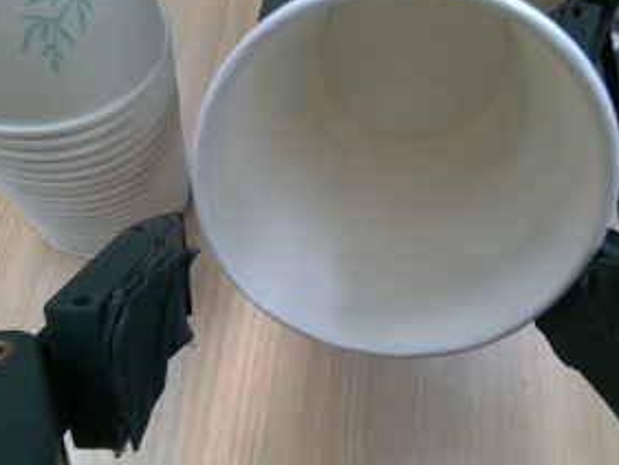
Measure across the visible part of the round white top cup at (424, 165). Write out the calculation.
Actual size ≈ 6.4 cm
Endpoints: (198, 133), (615, 193)
Apparent size = sqrt((615 - 198)^2 + (193 - 133)^2) = 421 px
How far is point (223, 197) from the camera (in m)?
0.083
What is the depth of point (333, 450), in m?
0.194
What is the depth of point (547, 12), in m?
0.325
